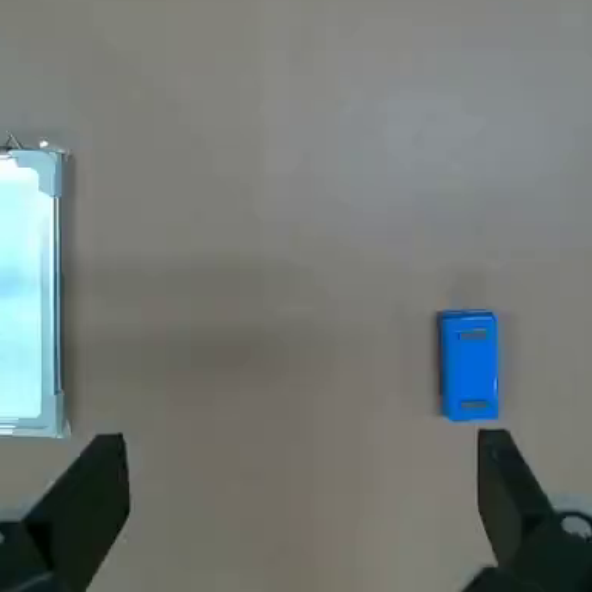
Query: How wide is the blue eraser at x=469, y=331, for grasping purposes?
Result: Approximately 5.6 centimetres.
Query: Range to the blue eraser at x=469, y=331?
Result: Approximately 59.5 centimetres.
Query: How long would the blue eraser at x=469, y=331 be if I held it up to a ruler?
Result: Approximately 11.0 centimetres.
